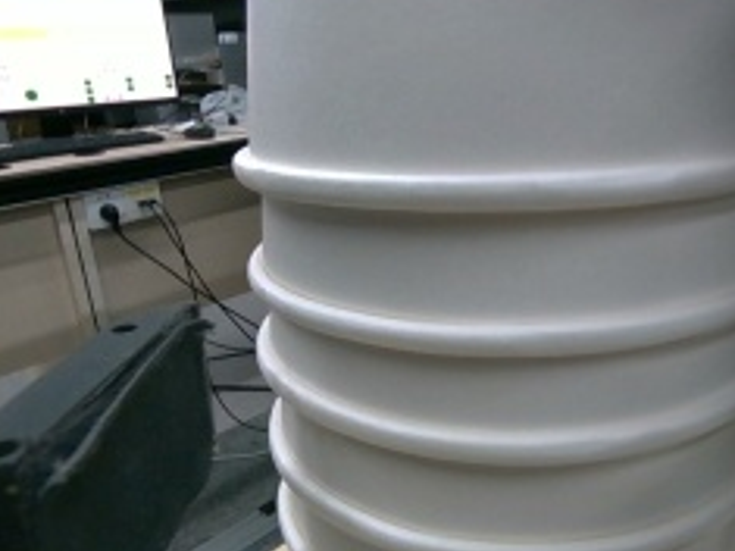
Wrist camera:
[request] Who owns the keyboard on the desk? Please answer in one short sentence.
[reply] The owner of the keyboard cannot be determined from the photo.
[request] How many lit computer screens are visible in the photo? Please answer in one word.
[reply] One
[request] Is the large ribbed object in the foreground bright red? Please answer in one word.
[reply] No
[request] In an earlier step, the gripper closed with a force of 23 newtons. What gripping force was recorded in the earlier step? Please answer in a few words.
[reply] 23 newtons
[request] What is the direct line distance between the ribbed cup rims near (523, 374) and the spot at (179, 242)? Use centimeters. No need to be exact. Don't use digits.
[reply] one hundred sixty-three centimetres
